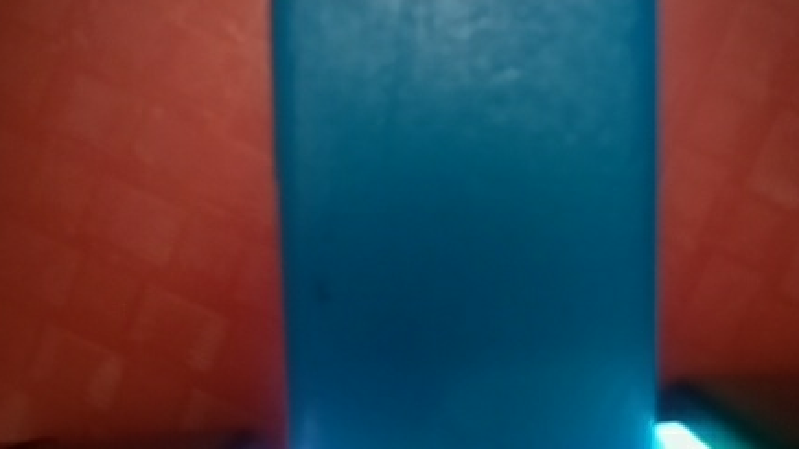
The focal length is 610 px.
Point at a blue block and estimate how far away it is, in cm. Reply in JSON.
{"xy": [464, 113], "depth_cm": 4.3}
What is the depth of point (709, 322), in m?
0.06
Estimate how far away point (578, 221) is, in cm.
4.4
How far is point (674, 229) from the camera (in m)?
0.06
